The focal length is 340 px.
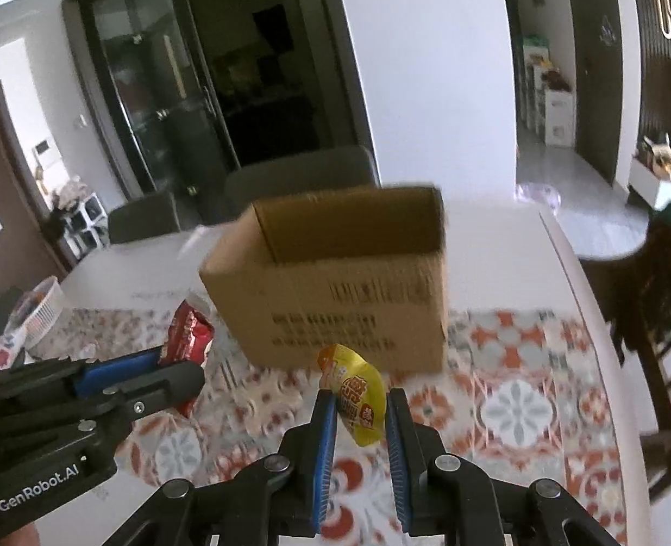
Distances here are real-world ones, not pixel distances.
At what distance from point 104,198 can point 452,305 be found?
2.292 meters

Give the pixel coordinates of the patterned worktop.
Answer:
[518,408]

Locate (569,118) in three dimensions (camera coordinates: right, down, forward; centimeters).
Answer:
(224.0, -161.5, 245.3)

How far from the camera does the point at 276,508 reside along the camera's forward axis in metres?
0.062

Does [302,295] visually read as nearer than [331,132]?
Yes

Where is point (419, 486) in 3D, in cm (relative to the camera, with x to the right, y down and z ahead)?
(2.0, 5.2, 6.8)

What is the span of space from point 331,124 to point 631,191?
2062 mm

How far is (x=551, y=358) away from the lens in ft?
0.989

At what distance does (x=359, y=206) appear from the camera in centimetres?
38.6

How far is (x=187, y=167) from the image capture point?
172.4 cm

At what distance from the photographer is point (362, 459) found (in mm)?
275

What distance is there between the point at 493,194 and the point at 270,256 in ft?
3.956

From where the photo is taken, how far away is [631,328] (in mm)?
419

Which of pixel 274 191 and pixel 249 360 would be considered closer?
pixel 249 360

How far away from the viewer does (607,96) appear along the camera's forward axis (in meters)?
1.721

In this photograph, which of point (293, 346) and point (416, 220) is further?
point (416, 220)

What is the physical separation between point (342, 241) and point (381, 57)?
1.035 meters

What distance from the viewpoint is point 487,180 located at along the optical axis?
128.7 cm
